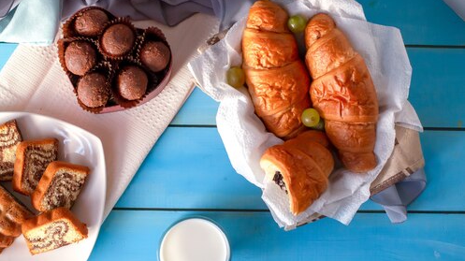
In the real scene, the baked croissant at (342, 93) and the chocolate truffle at (132, 82) are separated by 0.201 m, point to point.
The estimated depth of the spot at pixel (56, 170) from the camera is 0.880 m.
From where the picture was taken, the baked croissant at (342, 93) is about 0.809 m away.
The camera sees the paper cupcake liner at (79, 13) at a depth of 0.848 m.
The paper cupcake liner at (79, 13) and the spot at pixel (155, 41) are 0.081 m apart.
In camera coordinates, the chocolate truffle at (132, 82) has a depth of 0.833 m.
